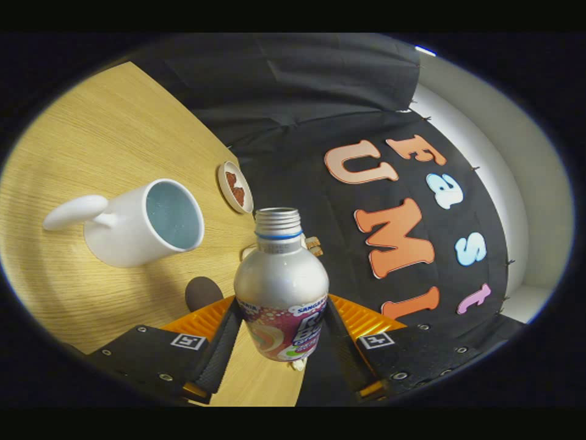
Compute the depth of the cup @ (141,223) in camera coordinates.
10.2 centimeters.
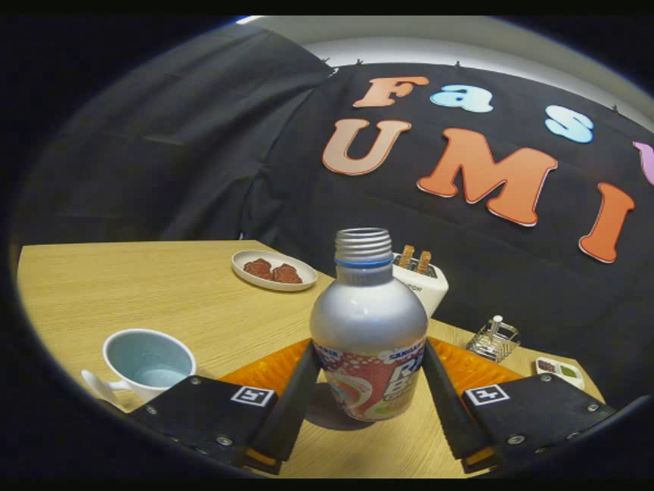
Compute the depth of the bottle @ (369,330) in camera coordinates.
10.2 centimeters.
